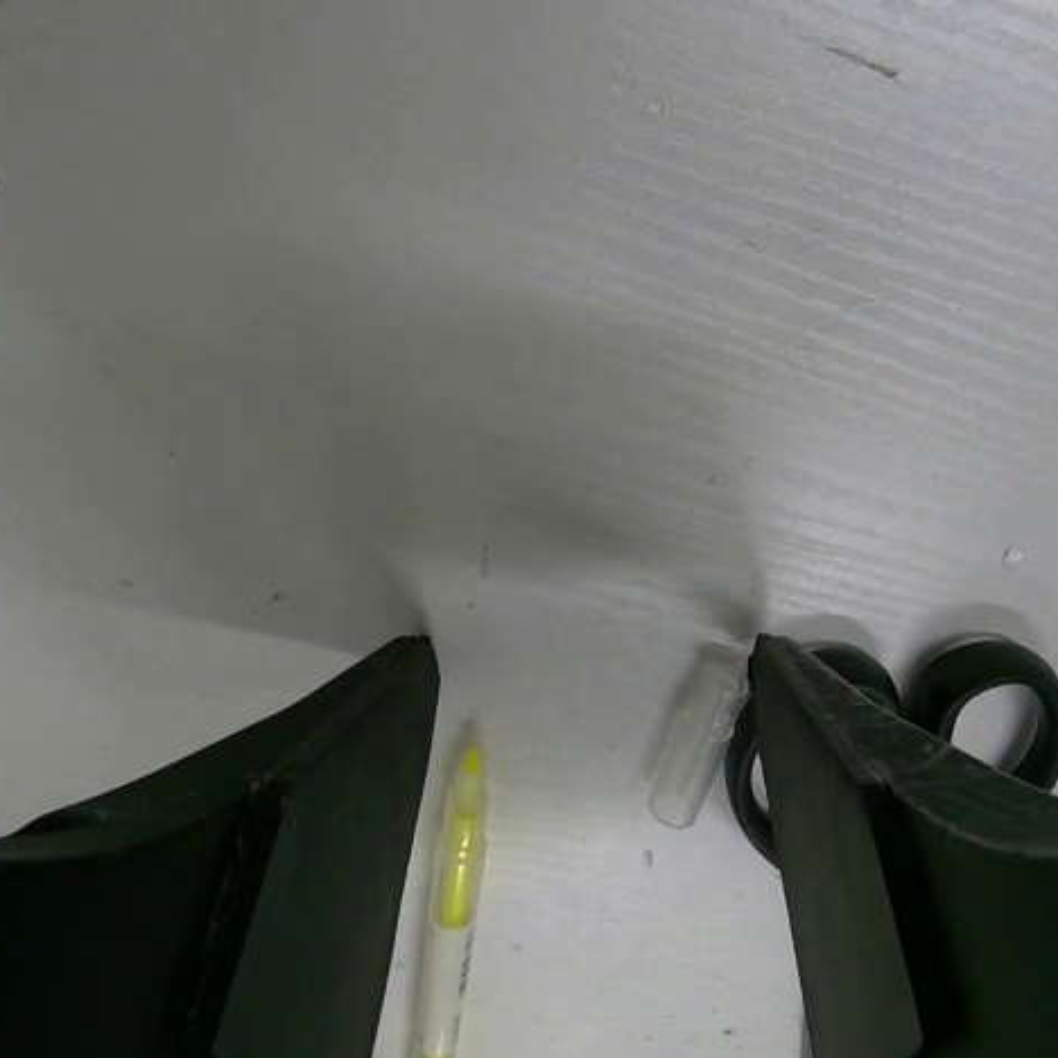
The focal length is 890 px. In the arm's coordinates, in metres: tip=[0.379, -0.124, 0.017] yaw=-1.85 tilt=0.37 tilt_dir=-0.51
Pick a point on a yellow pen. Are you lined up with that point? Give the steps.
Yellow pen: at (464, 830)
Where the gripper would land: (592, 644)
Error right in the image ~ -0.025 m
Error up in the image ~ -0.038 m
Image right, in the arm's axes = (cos(yaw), sin(yaw)) = (cos(-1.85), sin(-1.85)) = (-0.276, -0.961)
Image up, in the arm's axes = (-sin(yaw), cos(yaw)) = (0.961, -0.276)
Move = error right * image right + error up * image up = -0.025 * (-0.276, -0.961) + (-0.038) * (0.961, -0.276) = (-0.030, 0.035) m
Target = tip + move = (0.379, -0.124) + (-0.030, 0.035) = (0.349, -0.089) m
Length of the move = sqrt((-0.030)**2 + 0.035**2) = 0.046 m
Lined up (within 0.02 m)? 0.046 >= 0.02, so no
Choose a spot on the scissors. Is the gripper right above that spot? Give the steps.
Scissors: at (980, 665)
Where the gripper would land: (592, 644)
Error right in the image ~ 0.067 m
Error up in the image ~ -0.006 m
Image right, in the arm's axes = (cos(yaw), sin(yaw)) = (cos(-1.85), sin(-1.85)) = (-0.276, -0.961)
Image up, in the arm's axes = (-sin(yaw), cos(yaw)) = (0.961, -0.276)
Move = error right * image right + error up * image up = 0.067 * (-0.276, -0.961) + (-0.006) * (0.961, -0.276) = (-0.024, -0.063) m
Target = tip + move = (0.379, -0.124) + (-0.024, -0.063) = (0.355, -0.187) m
Length of the move = sqrt((-0.024)**2 + (-0.063)**2) = 0.067 m
Lined up (within 0.02 m)? 0.067 >= 0.02, so no
